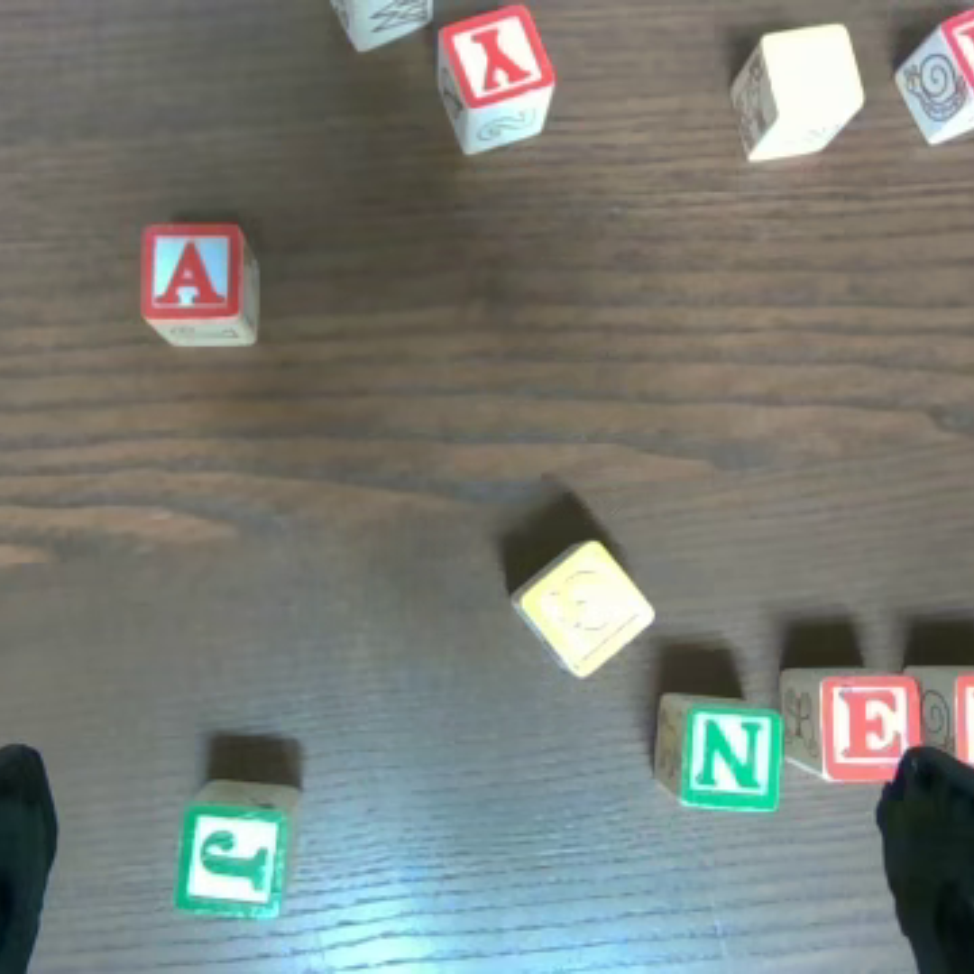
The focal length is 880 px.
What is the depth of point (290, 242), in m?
0.300
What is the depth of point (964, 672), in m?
0.275
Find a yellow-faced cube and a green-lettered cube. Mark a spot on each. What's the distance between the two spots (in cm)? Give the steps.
Yellow-faced cube: pixel (583, 607), depth ~ 26.1 cm
Green-lettered cube: pixel (234, 853), depth ~ 24.8 cm
Offset in the image plane ~ 12.1 cm
Depth offset = 26.1 - 24.8 = 1.3 cm
Distance = sqrt(offset in the image plane**2 + depth offset**2) = sqrt(12.1**2 + 1.3**2) = 12.2 cm
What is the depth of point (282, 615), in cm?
28.6
